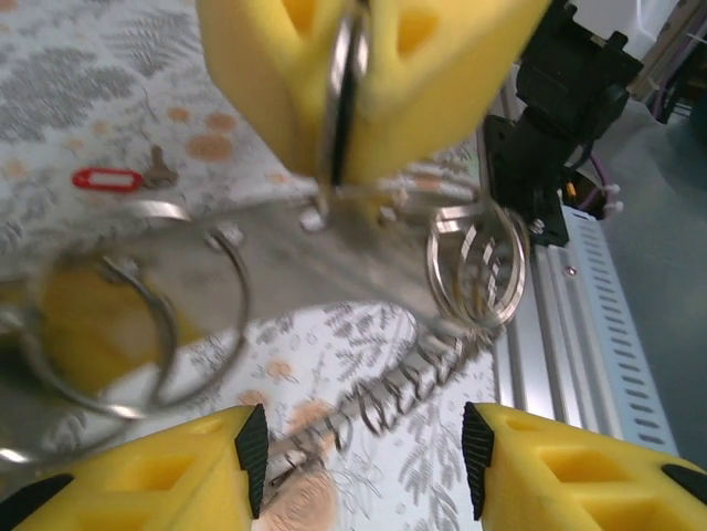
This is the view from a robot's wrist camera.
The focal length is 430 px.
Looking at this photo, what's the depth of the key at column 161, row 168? Approximately 34.7 centimeters.
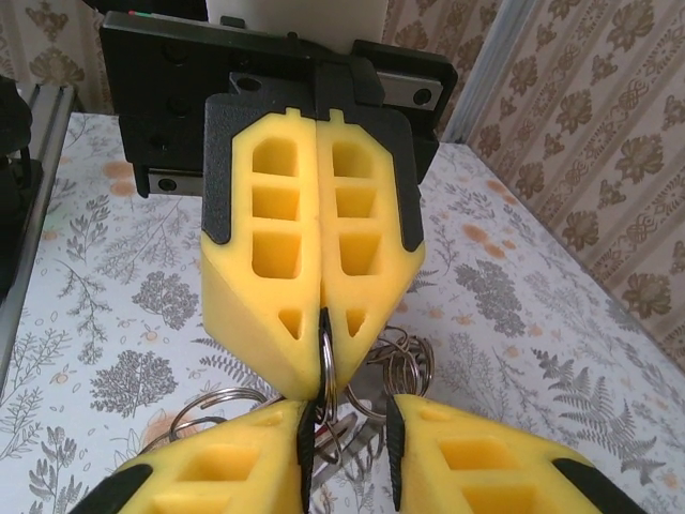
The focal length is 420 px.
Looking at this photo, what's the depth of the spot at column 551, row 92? Approximately 72.6 centimeters.
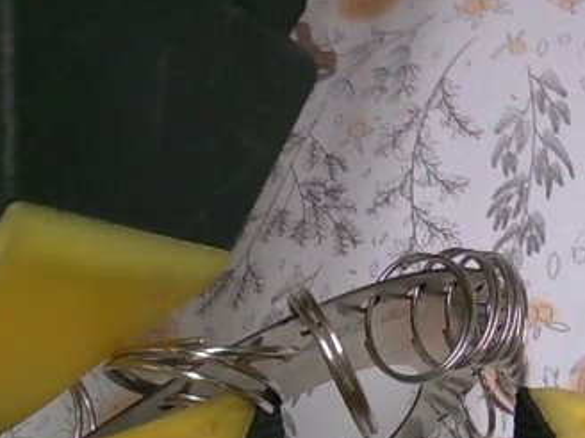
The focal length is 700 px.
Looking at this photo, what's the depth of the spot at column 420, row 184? Approximately 31.2 centimeters.
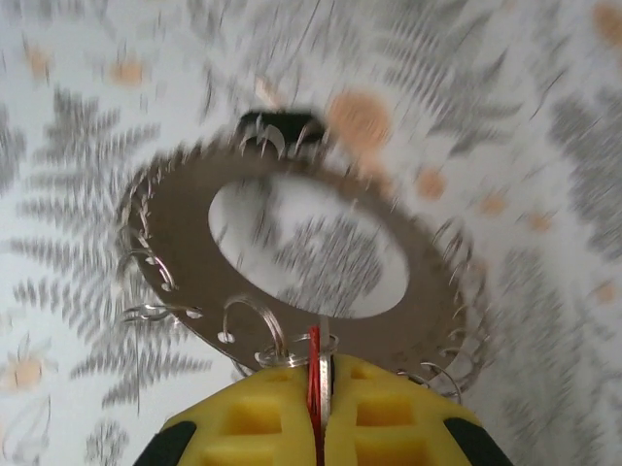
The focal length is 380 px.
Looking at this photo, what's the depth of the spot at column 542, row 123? Approximately 25.9 centimeters.
